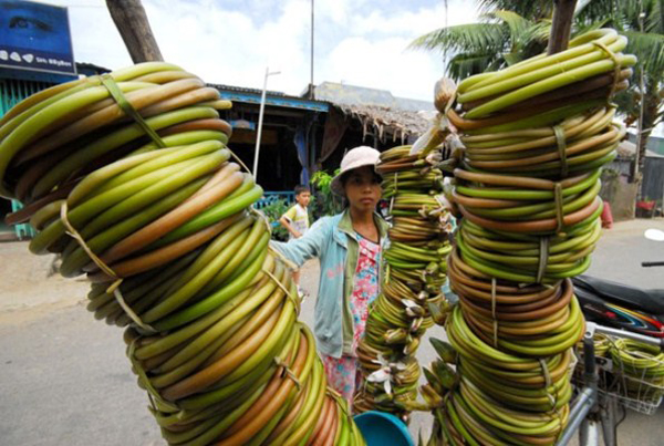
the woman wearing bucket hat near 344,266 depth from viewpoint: 66 in
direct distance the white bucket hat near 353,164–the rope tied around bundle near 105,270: 43 in
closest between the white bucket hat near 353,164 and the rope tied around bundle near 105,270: The rope tied around bundle
